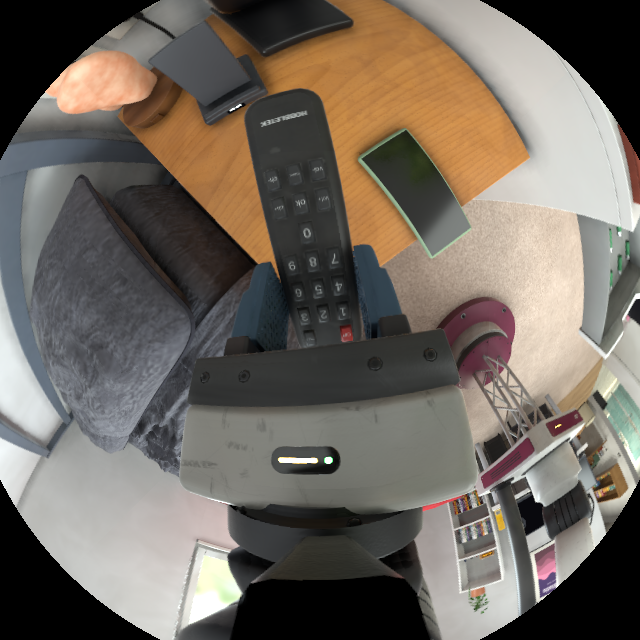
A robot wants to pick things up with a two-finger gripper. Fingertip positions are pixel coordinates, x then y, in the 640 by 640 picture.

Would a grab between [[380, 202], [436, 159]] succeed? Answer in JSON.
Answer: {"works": true}

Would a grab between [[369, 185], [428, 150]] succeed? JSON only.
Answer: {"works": true}

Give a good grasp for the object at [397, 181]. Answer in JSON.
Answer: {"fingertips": [[388, 214], [446, 173]]}

